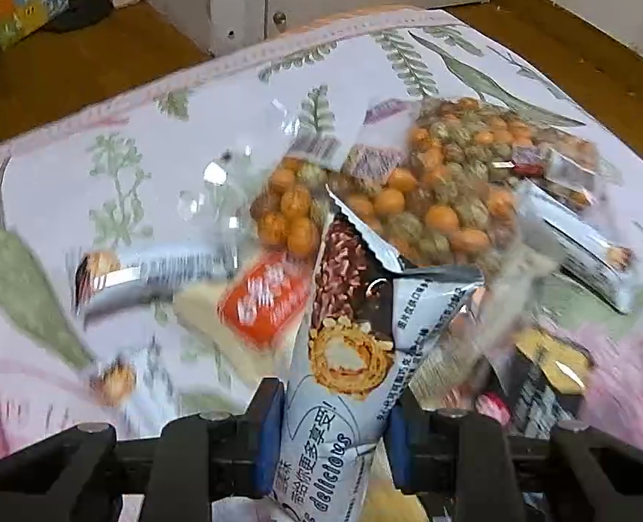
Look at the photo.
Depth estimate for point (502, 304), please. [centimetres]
28.2 cm
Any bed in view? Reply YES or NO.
NO
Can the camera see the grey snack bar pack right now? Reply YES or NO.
YES
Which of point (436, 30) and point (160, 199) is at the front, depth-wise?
Point (160, 199)
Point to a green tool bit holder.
Green tool bit holder not visible
